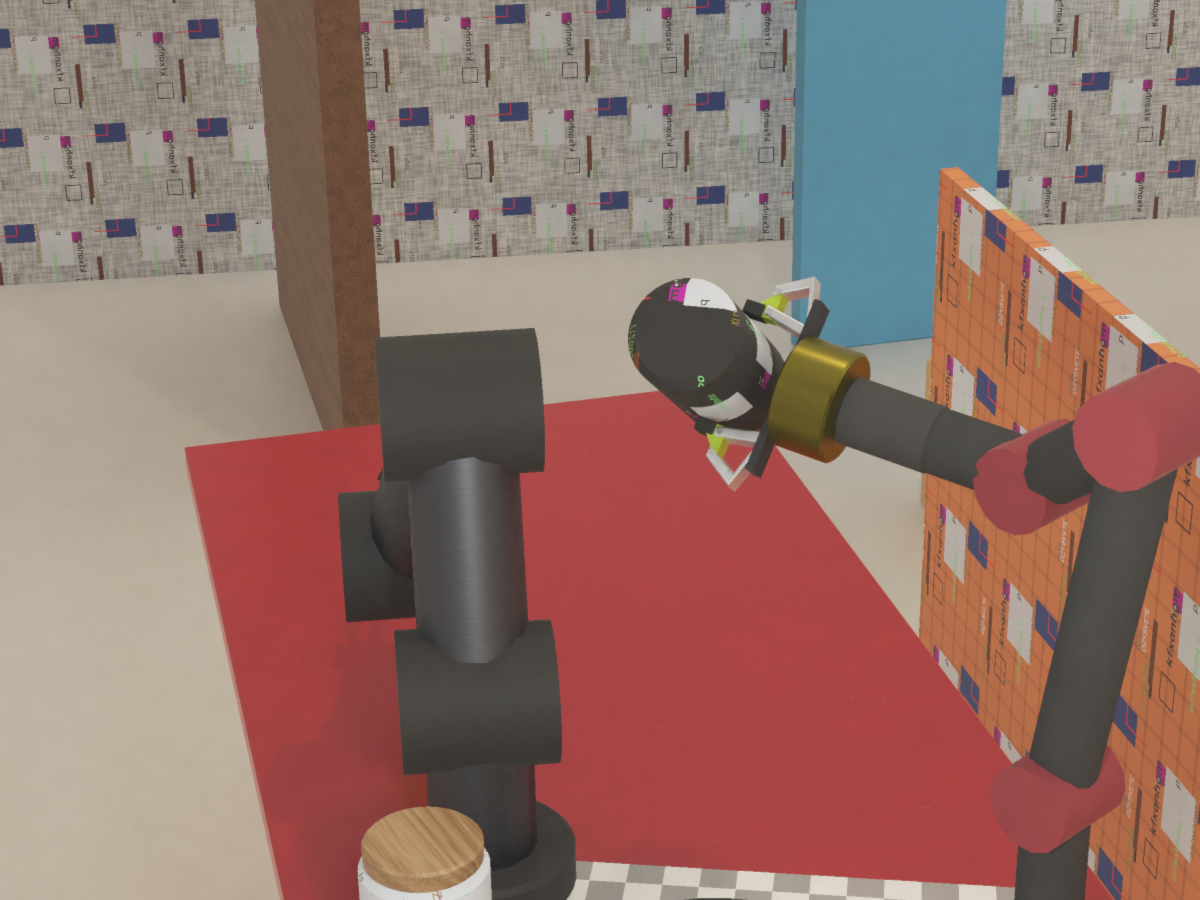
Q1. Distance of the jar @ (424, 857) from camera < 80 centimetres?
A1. No.

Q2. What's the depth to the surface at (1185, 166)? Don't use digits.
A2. Four hundred sixty-four centimetres.

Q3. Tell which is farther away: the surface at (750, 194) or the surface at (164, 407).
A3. The surface at (750, 194).

